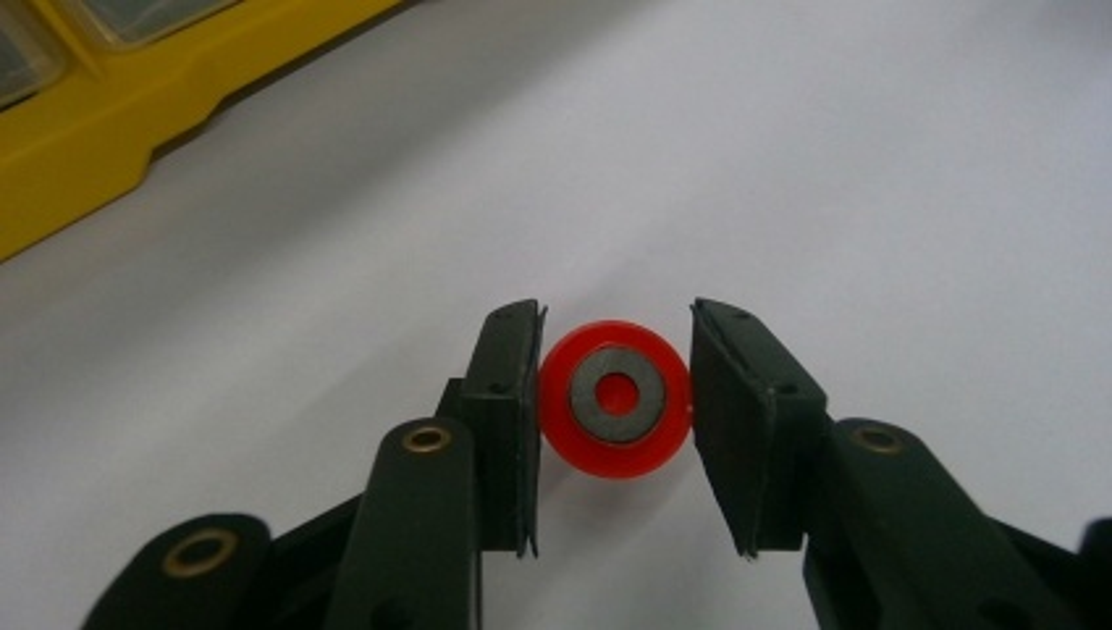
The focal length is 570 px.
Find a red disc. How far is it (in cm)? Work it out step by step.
Pixel: (604, 458)
Endpoints: (613, 321), (613, 476)
Span in the image = 476 − 321 = 155 px
Actual span ≈ 2.5 cm
Depth = focal length × actual span / span in the image = 570 × 2.5 / 155 = 9.2 cm
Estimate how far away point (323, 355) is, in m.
0.137
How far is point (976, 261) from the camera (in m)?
0.159
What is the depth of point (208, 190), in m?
0.158
